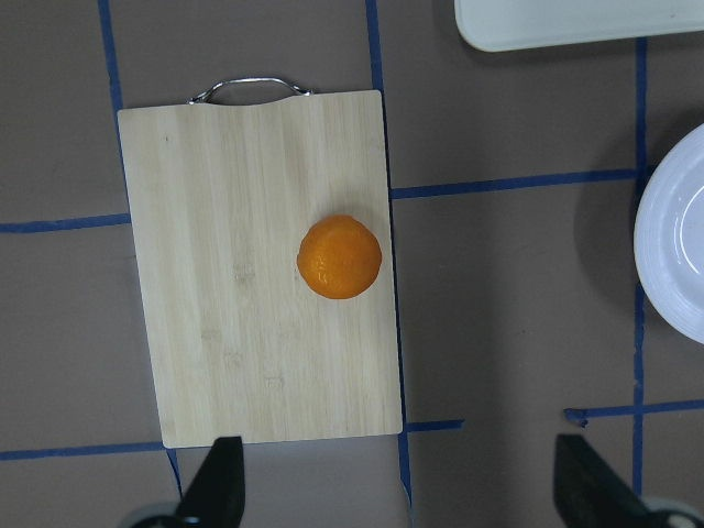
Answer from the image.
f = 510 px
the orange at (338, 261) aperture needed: 69 mm
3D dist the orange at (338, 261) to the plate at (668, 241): 309 mm
